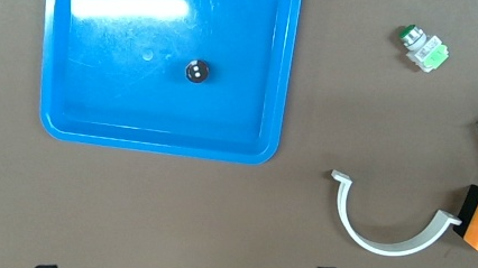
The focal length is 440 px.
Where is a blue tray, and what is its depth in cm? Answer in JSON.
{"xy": [132, 14], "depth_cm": 59.8}
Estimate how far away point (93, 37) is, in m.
0.60
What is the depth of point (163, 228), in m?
0.66
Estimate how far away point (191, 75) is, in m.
0.57
